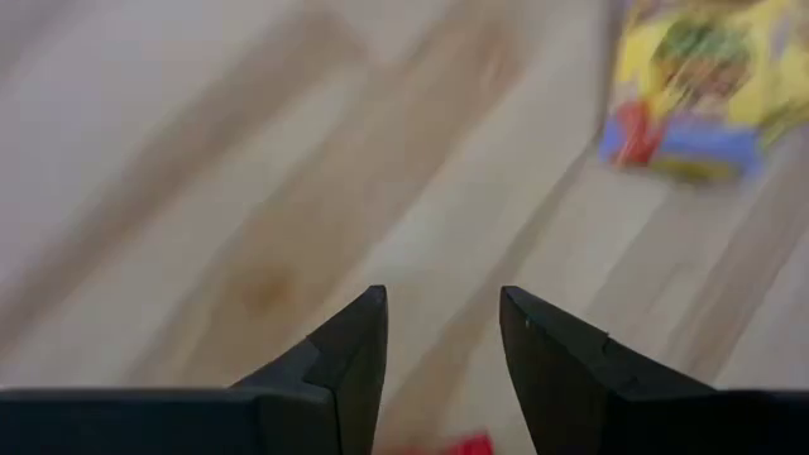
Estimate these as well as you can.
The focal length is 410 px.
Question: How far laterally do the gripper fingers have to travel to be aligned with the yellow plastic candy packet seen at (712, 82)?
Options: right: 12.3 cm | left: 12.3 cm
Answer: right: 12.3 cm

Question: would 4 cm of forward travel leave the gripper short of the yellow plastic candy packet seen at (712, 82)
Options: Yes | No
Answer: Yes

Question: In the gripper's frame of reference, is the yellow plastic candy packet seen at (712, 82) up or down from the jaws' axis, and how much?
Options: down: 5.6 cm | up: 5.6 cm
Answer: up: 5.6 cm

